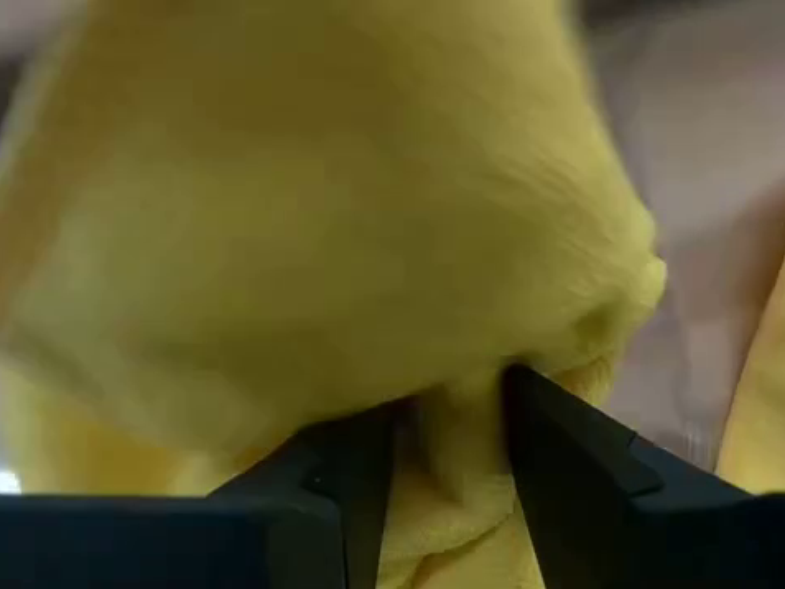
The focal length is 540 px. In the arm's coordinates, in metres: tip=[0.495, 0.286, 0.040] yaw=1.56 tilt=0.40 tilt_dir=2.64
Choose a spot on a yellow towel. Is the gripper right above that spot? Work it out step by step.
Yellow towel: at (451, 410)
Going straight down, the gripper lands at: (456, 393)
Offset right in the picture ≈ -0.005 m
Offset up in the picture ≈ 0.000 m
Picture right, in the arm's axes = (cos(yaw), sin(yaw)) = (cos(1.56), sin(1.56)) = (0.011, 1.000)
Picture up, in the arm's axes = (-sin(yaw), cos(yaw)) = (-1.000, 0.011)
Move = offset right · picture right + offset up · picture up = -0.005 · (0.011, 1.000) + 0.000 · (-1.000, 0.011) = (0.000, -0.005) m
Target = tip + move = (0.495, 0.286) + (0.000, -0.005) = (0.495, 0.281) m
Distance to move = √(0.000² + (-0.005)²) = 0.005 m
Lined up (within 0.02 m)? 0.005 < 0.02, so yes
